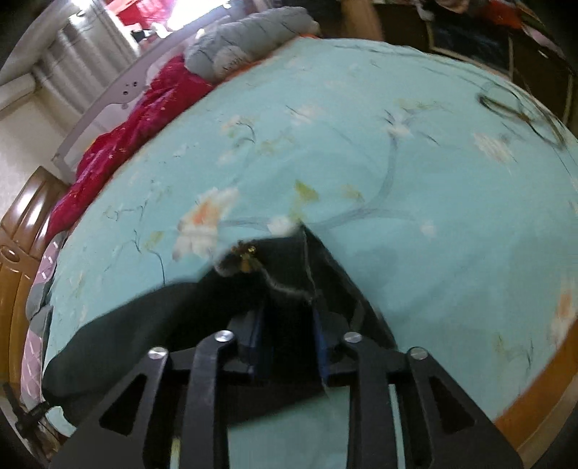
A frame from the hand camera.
The camera sees the spot at pixel column 191, row 222 at a depth of 279mm.
The spot at pixel column 228, row 180 sits 293mm from the camera.
Of the spot at pixel column 137, row 229 and the spot at pixel column 245, row 342, the shallower in depth is the spot at pixel column 245, row 342.
Measured from the camera, the closer of the spot at pixel column 274, row 80 and the spot at pixel column 448, row 221 is the spot at pixel column 448, row 221.
From the viewpoint of this photo, the spot at pixel column 332, row 126 is 253mm away.
